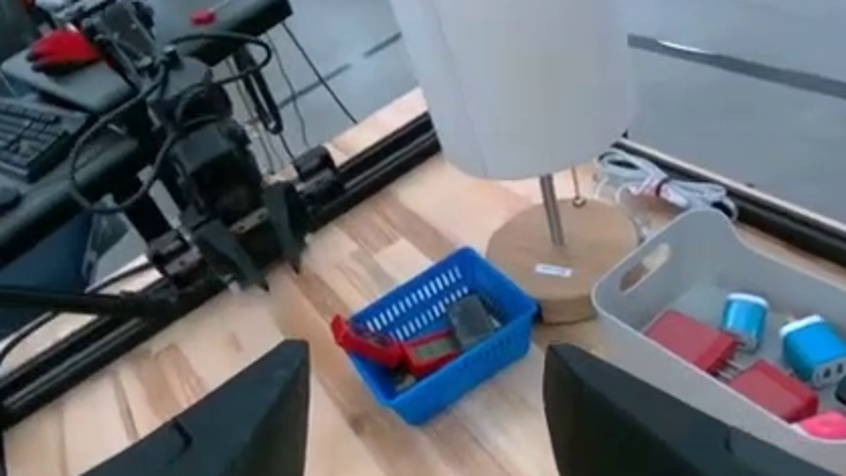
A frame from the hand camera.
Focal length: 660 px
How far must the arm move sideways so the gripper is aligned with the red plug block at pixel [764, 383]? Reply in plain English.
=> 0.265 m right.
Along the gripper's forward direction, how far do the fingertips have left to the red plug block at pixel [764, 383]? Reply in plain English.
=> Something like 0.299 m.
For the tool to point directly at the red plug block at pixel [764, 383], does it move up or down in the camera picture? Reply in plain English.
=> Go down.
